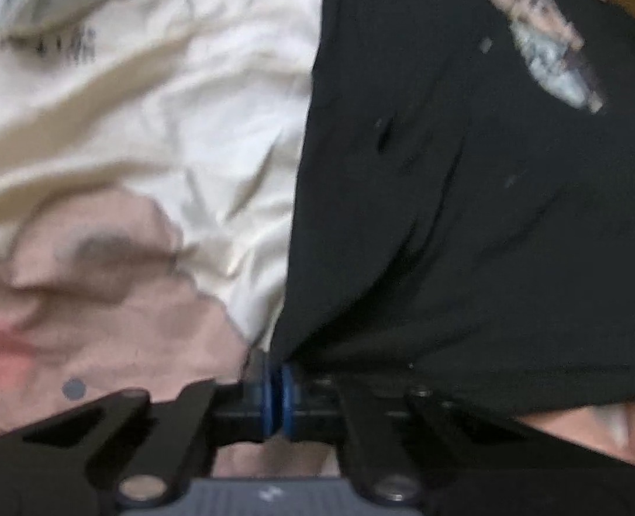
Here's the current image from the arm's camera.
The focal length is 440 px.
Which sits in front relative to the camera, the spot at pixel 362,224 or the spot at pixel 127,347?
the spot at pixel 127,347
how far away is the spot at pixel 106,277 from the camera in this shot
Round it.
~17 centimetres
Not the pixel distance, the real one: how far is the spot at pixel 106,277 from the spot at pixel 625,148? Round it.
~48 centimetres
Could you figure out which of the spot at pixel 625,148 and the spot at pixel 345,156 is farther away?
the spot at pixel 625,148
What distance is there between the spot at pixel 345,156 and the spot at pixel 209,93? Round it.
~8 centimetres
